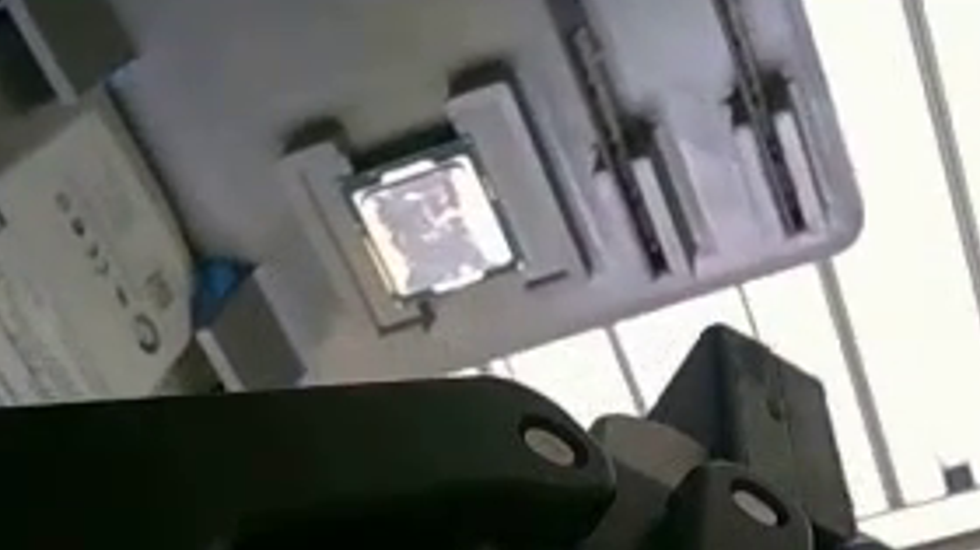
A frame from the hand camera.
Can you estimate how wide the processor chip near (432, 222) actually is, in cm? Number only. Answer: 3.4
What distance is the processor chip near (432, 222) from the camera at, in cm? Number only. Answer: 35.4
